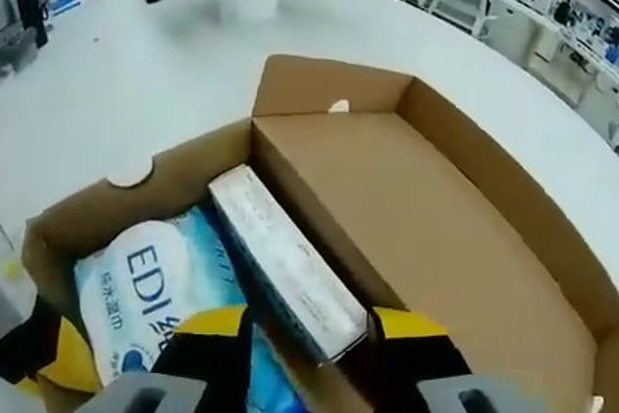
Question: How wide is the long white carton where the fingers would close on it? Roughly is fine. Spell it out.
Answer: three centimetres

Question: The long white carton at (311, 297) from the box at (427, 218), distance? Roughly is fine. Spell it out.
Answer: seven centimetres

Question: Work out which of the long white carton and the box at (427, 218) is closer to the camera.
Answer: the long white carton

